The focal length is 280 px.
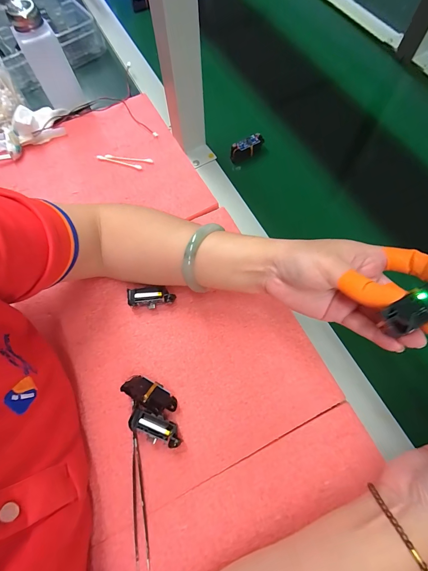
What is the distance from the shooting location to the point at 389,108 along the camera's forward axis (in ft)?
1.806

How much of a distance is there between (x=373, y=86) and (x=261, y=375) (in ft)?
1.983

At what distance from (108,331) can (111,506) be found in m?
0.165

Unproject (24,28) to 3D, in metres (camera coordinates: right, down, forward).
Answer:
(-0.254, -0.342, 0.372)

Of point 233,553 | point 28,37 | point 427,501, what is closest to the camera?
point 427,501

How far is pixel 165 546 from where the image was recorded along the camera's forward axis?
0.806 feet

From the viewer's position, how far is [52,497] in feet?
0.692

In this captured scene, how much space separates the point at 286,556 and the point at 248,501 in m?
0.049

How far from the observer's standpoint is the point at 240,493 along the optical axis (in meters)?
0.258

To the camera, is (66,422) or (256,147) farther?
(256,147)

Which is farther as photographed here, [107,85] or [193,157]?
[107,85]

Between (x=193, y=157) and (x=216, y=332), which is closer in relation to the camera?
(x=216, y=332)

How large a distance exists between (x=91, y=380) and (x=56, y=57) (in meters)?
0.465

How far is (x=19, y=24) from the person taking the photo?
14.52 inches

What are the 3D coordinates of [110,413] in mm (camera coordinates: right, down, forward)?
(-107, 132, 288)

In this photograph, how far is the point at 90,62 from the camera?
51.3cm

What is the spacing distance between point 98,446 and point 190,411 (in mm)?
96

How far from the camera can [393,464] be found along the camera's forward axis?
230 millimetres

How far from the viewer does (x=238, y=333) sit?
0.314m

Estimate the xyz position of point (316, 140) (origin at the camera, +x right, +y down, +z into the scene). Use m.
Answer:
(0.248, -0.349, 0.674)

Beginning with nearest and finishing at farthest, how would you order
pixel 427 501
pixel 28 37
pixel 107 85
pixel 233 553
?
pixel 427 501
pixel 233 553
pixel 28 37
pixel 107 85

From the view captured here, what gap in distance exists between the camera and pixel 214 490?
0.260m

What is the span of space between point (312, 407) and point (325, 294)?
0.405 ft
